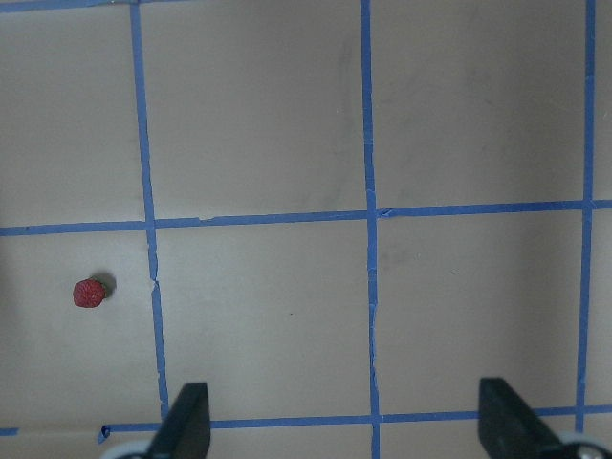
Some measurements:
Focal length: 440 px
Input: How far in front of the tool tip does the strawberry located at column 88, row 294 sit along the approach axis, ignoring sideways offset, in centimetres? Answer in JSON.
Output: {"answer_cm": 30.1}
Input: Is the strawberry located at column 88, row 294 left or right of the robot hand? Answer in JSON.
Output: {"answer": "left"}
